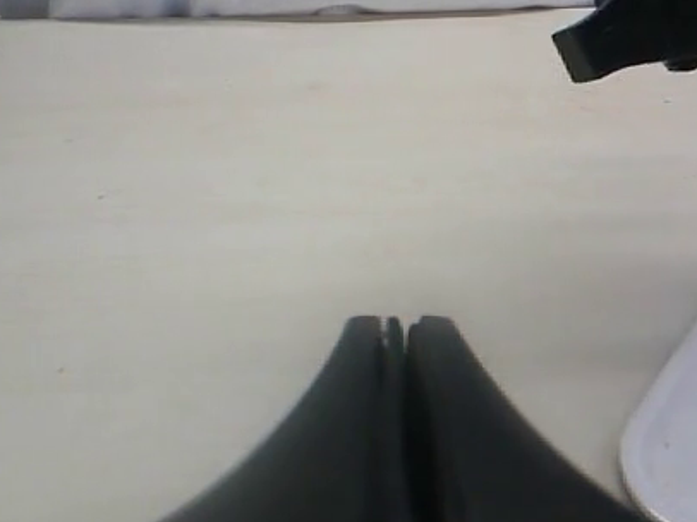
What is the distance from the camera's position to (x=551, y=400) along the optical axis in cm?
35.1

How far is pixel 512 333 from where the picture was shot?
0.38 m

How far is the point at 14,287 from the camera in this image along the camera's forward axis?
0.43 metres

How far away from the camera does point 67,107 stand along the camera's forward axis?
56.4 centimetres

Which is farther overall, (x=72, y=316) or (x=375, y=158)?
(x=375, y=158)

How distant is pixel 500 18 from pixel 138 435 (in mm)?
437

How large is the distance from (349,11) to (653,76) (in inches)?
9.50

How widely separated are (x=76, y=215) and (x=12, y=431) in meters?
0.15

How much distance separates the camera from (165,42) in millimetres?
630

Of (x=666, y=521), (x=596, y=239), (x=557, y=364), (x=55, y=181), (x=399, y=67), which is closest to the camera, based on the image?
(x=666, y=521)

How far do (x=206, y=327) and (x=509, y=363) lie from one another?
13.9 cm

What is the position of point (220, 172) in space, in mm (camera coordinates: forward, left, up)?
(496, 74, 52)

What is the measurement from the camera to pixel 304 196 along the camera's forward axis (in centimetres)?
47.4

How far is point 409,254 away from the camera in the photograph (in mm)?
429

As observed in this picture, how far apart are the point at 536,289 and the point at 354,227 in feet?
0.34

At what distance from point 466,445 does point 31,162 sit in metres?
0.48

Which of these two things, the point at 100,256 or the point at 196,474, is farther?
the point at 100,256

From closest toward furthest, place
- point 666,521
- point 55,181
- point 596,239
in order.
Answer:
point 666,521 < point 596,239 < point 55,181

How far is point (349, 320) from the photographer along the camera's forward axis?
15.55 inches

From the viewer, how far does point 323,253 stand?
435 millimetres

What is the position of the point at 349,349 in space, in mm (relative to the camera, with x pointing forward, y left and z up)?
(105, 0, -11)

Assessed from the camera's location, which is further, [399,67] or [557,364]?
[399,67]

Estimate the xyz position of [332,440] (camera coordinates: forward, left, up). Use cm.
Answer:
(8.3, 0.1, -1.7)
